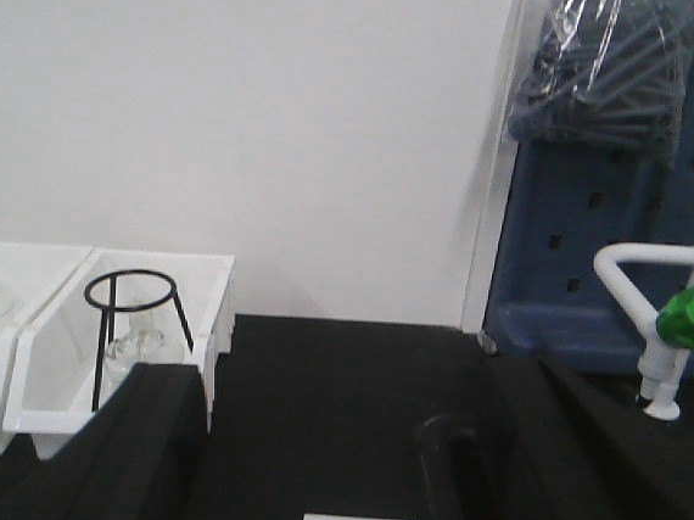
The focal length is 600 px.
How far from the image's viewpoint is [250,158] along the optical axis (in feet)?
2.284

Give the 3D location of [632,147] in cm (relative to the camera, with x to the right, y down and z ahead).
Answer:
(28.6, -11.3, 61.3)

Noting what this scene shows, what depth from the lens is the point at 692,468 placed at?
80mm

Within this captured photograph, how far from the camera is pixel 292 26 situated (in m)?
0.636

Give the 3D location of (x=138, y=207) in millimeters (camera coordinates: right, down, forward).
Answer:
(-247, -62, 721)

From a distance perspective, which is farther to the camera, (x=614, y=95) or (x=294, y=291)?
(x=294, y=291)

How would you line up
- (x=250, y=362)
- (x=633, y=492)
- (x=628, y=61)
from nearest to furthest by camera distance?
(x=633, y=492)
(x=628, y=61)
(x=250, y=362)

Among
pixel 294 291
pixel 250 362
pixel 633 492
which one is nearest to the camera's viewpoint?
pixel 633 492

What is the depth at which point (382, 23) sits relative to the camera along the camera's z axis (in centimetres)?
63.5

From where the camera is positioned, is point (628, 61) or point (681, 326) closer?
point (681, 326)

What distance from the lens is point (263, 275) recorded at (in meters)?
0.762

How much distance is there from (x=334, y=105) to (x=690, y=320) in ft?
1.373

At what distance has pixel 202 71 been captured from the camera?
65.4cm

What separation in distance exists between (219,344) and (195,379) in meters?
0.592

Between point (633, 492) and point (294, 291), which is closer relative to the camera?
point (633, 492)

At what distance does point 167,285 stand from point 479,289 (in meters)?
0.375

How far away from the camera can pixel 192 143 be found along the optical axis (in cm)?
68.7

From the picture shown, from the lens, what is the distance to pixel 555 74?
1.881 ft

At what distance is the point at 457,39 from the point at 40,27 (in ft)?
1.436

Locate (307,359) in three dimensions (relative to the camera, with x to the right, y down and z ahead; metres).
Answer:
(-0.045, 0.116, 0.704)

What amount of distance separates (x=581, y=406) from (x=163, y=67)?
0.644 metres

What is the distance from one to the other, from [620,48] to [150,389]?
58.9cm

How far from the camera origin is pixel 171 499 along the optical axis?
9.4cm
